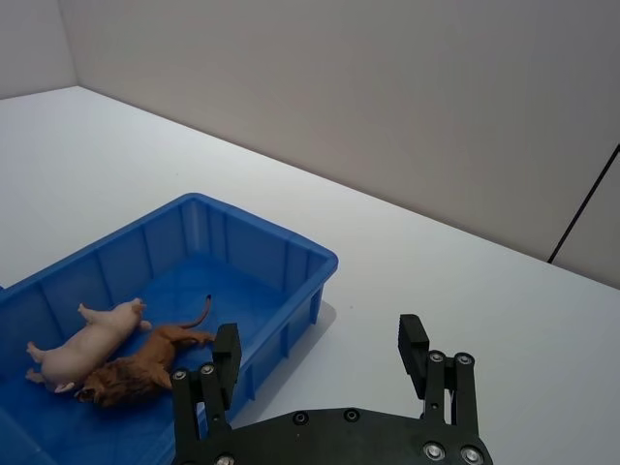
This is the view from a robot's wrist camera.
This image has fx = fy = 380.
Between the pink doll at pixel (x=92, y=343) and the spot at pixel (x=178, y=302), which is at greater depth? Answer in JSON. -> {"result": "spot at pixel (x=178, y=302)"}
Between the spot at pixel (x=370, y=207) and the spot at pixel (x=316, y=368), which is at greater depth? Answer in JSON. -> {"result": "spot at pixel (x=370, y=207)"}
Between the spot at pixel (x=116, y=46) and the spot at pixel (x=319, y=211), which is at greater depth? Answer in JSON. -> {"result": "spot at pixel (x=116, y=46)"}
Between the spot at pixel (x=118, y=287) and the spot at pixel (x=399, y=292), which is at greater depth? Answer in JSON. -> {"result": "spot at pixel (x=399, y=292)"}
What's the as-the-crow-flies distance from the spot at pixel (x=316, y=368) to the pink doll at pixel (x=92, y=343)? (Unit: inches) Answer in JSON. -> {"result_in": 6.9}
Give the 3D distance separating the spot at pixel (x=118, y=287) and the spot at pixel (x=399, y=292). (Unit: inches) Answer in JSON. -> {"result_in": 10.9}
